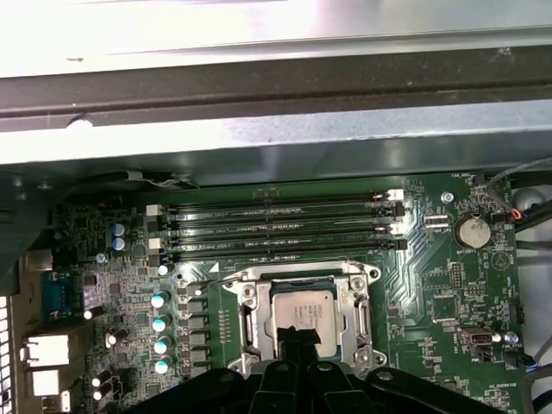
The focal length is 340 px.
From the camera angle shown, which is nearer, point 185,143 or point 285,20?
point 185,143

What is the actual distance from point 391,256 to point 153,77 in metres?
0.190

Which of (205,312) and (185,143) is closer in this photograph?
(185,143)

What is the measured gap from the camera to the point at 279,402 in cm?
8.9

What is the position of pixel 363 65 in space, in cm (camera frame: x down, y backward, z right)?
(-3.2, -7.4, 1.9)

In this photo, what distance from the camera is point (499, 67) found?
74mm

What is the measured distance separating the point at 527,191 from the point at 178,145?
10.24 inches

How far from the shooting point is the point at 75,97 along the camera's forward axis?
73 millimetres

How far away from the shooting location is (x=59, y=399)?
20.3 centimetres

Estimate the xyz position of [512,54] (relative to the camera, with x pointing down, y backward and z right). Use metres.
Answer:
(-0.034, -0.074, 0.052)

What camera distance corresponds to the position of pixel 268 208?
0.725ft

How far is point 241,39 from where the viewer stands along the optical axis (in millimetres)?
247

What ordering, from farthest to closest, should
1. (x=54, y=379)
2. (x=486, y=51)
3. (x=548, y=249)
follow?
(x=548, y=249)
(x=54, y=379)
(x=486, y=51)

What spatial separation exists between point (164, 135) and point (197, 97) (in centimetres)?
1.1

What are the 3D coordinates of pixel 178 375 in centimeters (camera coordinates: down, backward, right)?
(10.6, -22.0, -6.3)

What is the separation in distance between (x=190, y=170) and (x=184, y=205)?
4.2 centimetres

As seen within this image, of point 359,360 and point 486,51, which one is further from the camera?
point 359,360

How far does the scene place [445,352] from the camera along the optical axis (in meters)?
0.221

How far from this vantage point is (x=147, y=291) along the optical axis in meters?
0.221

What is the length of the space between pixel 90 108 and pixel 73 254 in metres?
0.178

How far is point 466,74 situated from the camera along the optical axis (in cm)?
7.4

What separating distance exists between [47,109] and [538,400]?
1.020 ft

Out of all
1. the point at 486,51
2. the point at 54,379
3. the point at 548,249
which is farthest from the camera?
the point at 548,249
